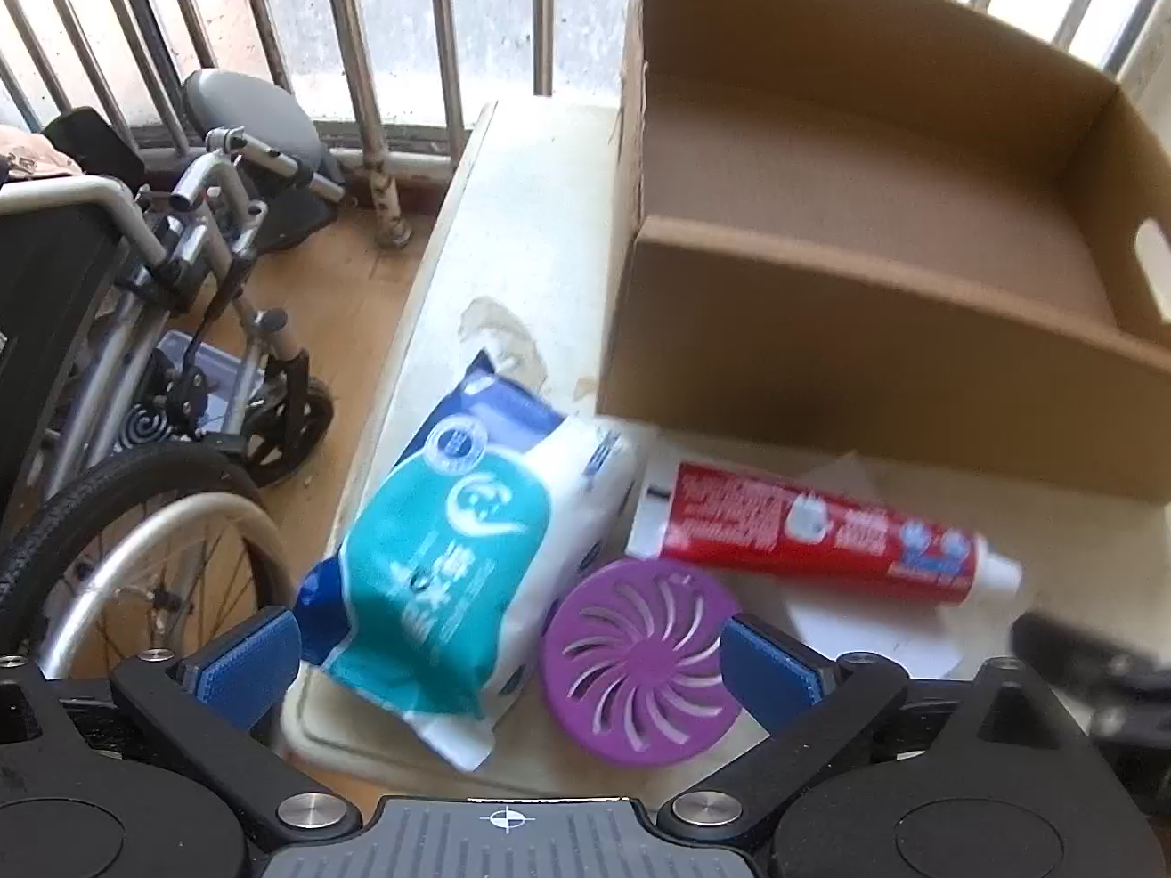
The straight-line distance between the cardboard box at pixel (882, 209) and the wipes pack at pixel (431, 604) is 33.4 cm.
Side to side, the width of the wipes pack at pixel (431, 604) is about 6.4 cm.
The longest measurement of the wipes pack at pixel (431, 604) is around 11.1 cm.
Between the wipes pack at pixel (431, 604) and the cardboard box at pixel (882, 209), the nearer to the camera turns out to be the wipes pack.
